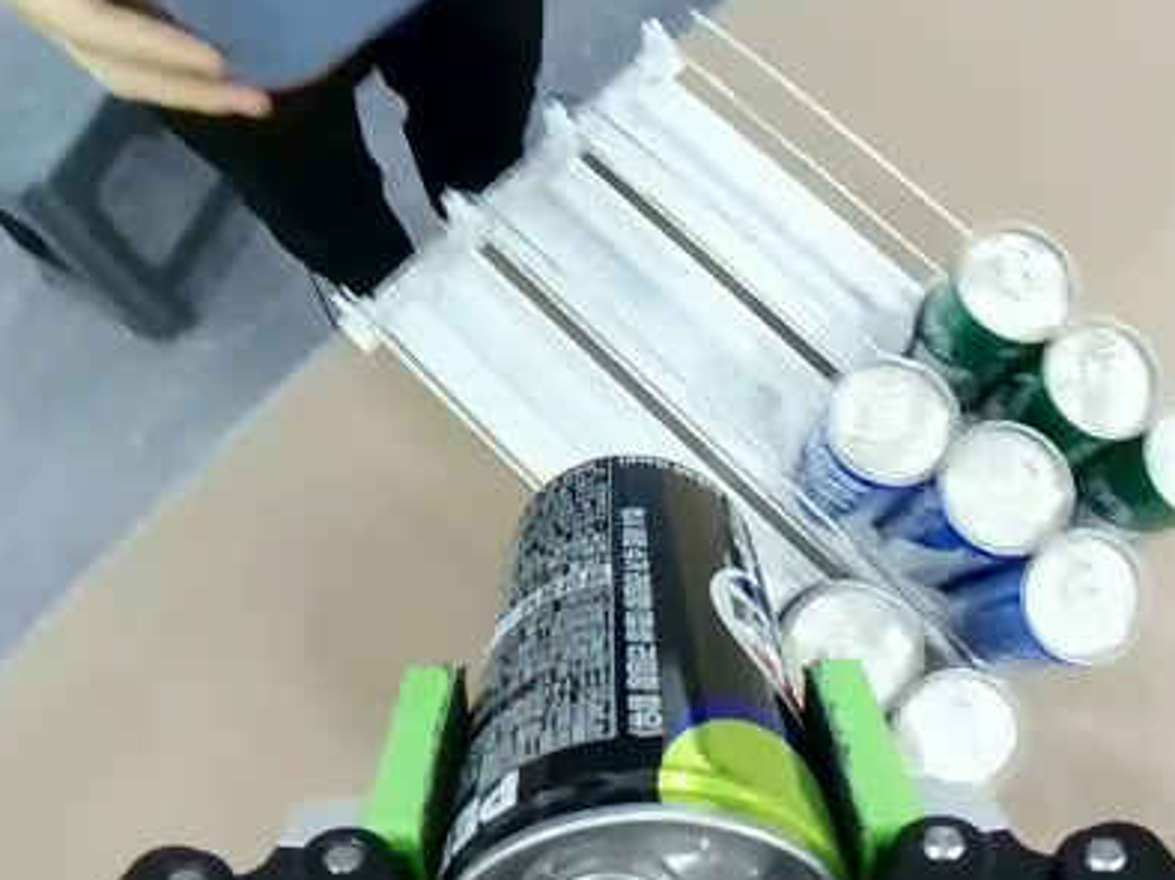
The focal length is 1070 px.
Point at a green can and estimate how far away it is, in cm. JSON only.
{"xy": [1006, 299], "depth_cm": 41.6}
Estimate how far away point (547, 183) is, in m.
0.583
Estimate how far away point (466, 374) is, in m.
0.555
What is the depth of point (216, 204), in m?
1.500
